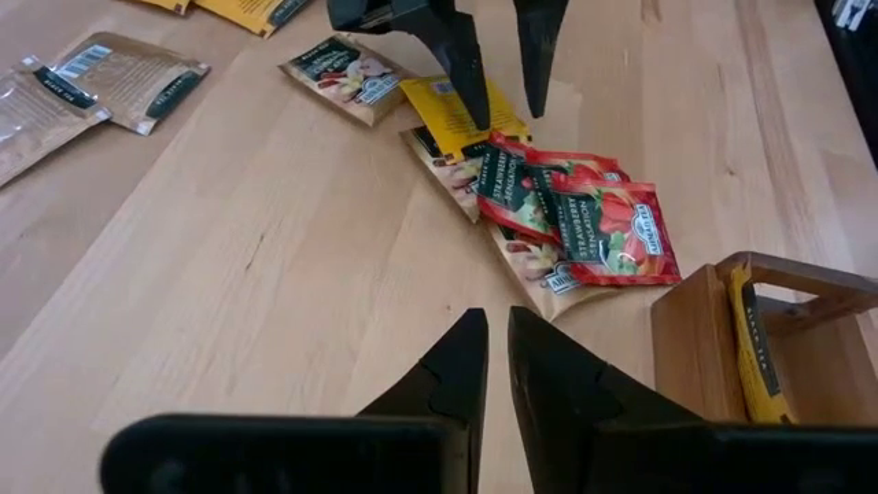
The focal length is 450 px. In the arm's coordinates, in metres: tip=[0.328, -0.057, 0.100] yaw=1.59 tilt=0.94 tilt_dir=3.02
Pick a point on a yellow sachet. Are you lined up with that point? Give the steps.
Yellow sachet: at (442, 100)
Going straight down, the gripper lands at: (421, 423)
Error right in the image ≈ 0.005 m
Error up in the image ≈ 0.196 m
Image right, in the arm's axes = (cos(yaw), sin(yaw)) = (cos(1.59), sin(1.59)) = (-0.019, 1.000)
Image up, in the arm's axes = (-sin(yaw), cos(yaw)) = (-1.000, -0.019)
Move = error right × image right + error up × image up = 0.005 × (-0.019, 1.000) + 0.196 × (-1.000, -0.019) = (-0.196, 0.001) m
Target = tip + move = (0.328, -0.057) + (-0.196, 0.001) = (0.132, -0.056) m
Length of the move = √((-0.196)² + 0.001²) = 0.196 m
Lined up (within 0.02 m)? 0.196 ≥ 0.02, so no
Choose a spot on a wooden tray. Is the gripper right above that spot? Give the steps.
Wooden tray: at (693, 330)
Going straight down, the gripper lands at: (421, 423)
Error right in the image ≈ 0.120 m
Error up in the image ≈ 0.037 m
Image right, in the arm's axes = (cos(yaw), sin(yaw)) = (cos(1.59), sin(1.59)) = (-0.019, 1.000)
Image up, in the arm's axes = (-sin(yaw), cos(yaw)) = (-1.000, -0.019)
Move = error right × image right + error up × image up = 0.120 × (-0.019, 1.000) + 0.037 × (-1.000, -0.019) = (-0.039, 0.119) m
Target = tip + move = (0.328, -0.057) + (-0.039, 0.119) = (0.289, 0.062) m
Length of the move = √((-0.039)² + 0.119²) = 0.125 m
Lined up (within 0.02 m)? 0.125 ≥ 0.02, so no
